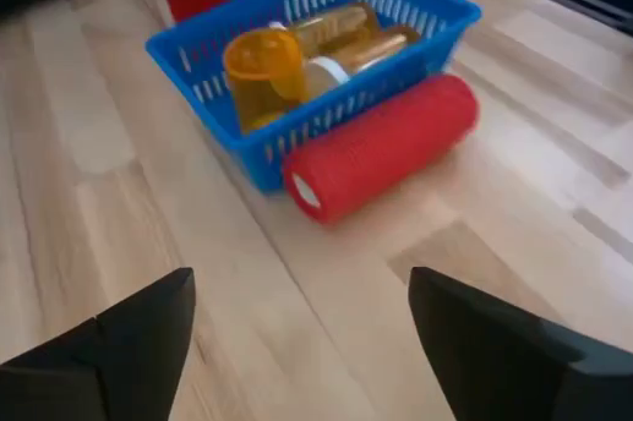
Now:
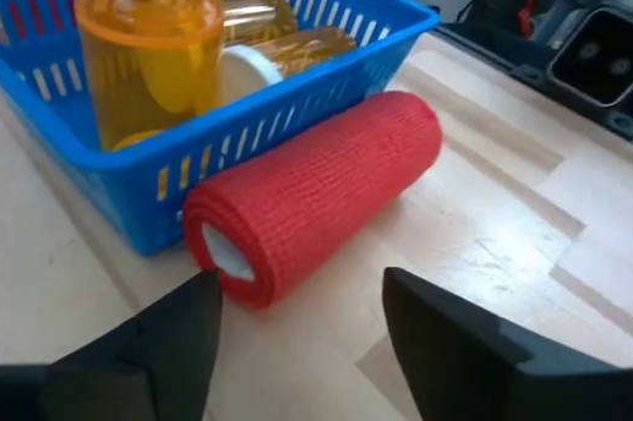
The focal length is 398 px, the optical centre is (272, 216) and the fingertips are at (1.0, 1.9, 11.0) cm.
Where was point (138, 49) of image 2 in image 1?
[257, 80]
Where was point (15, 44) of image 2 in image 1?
[193, 69]
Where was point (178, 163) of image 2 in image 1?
[275, 141]
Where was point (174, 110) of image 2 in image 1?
[285, 98]
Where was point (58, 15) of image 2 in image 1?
[215, 47]
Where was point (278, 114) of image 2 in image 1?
[340, 105]
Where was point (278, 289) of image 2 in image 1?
[335, 214]
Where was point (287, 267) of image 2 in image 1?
[343, 201]
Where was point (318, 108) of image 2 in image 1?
[377, 93]
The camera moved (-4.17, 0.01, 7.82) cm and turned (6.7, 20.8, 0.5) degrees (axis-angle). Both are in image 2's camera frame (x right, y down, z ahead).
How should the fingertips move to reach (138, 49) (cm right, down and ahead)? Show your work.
In image 1: (257, 80)
Lens distortion: small
Without the rotation = (257, 80) rotated by (-6.7, -20.8, -0.5) degrees = (105, 122)
Disparity in y = 122 − 49 = 73 px
Pixels from centre = 122 − 216 = -94 px
Depth = (focal length × move down − pixels from centre × move ahead) ÷ disparity = (398 × 0.01 − (-94) × 7.82) ÷ 73 = (3.98 − (-735.08)) ÷ 73 = 739.06 ÷ 73 = 10.1 cm
Right of the camera = (x − centre x) × depth ÷ focal length = (138 − 272) × 10.1 ÷ 398 = -3.4 cm
Down from the camera = (y − centre y) × depth ÷ focal length = (49 − 216) × 10.1 ÷ 398 = -4.2 cm
From the fingertips = (right, down, depth) − fingertips = (-3.4, -4.2, 10.1) − (1.0, 1.9, 11.0) = (-4.4, -6.1, -0.9) cm
If I closed now, would that point be between the fingertips? no
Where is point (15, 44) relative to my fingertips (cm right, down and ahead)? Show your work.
In image 1: (193, 69)
Lens distortion: small
Without the rotation = (193, 69) rotated by (-6.7, -20.8, -0.5) degrees = (28, 104)
Disparity in y = 104 − 44 = 60 px
Pixels from centre = 104 − 216 = -112 px
Depth = (focal length × move down − pixels from centre × move ahead) ÷ disparity = (398 × 0.01 − (-112) × 7.82) ÷ 60 = (3.98 − (-875.84)) ÷ 60 = 879.82 ÷ 60 = 14.7 cm
Right of the camera ≈ -9.6 cm
Down from the camera ≈ -6.5 cm
From the fingertips = (right, down, depth) − fingertips = (-9.6, -6.5, 14.7) − (1.0, 1.9, 11.0) = (-10.6, -8.4, 3.7) cm
If I closed now, would that point be between the fingertips? no
